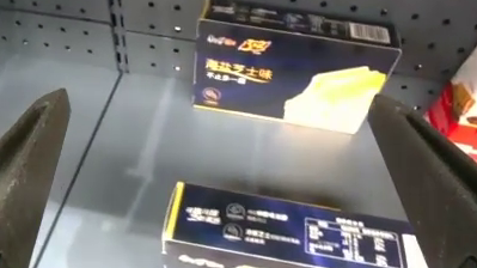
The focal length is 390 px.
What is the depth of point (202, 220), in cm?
20.3
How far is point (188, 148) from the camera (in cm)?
35.9
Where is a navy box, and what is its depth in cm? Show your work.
Pixel: (295, 66)
Edges: (196, 51), (384, 81)
Span in pixels = sqrt((384 - 196)^2 + (81 - 51)^2) = 190 px
Real span: about 15.6 cm
Depth = focal length * real span / span in pixels = 390 * 15.6 / 190 = 32.0 cm
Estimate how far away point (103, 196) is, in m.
0.327
